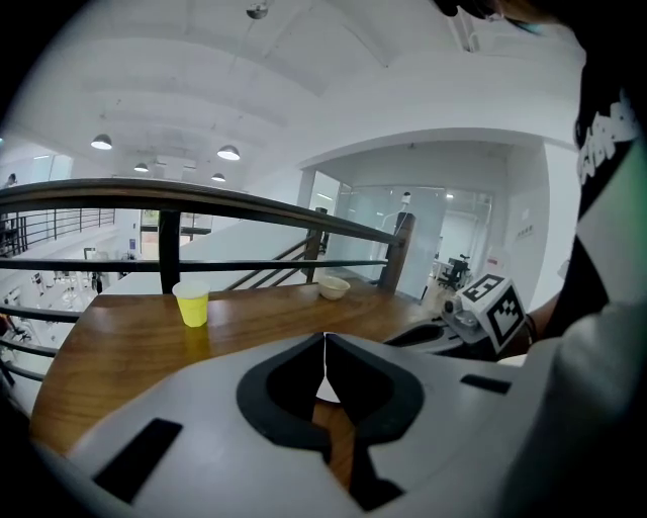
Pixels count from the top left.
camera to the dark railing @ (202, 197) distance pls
That's 35 cm.
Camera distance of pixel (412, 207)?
Maybe 297 cm.
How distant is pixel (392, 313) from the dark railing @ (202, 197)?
It comes to 70 cm.
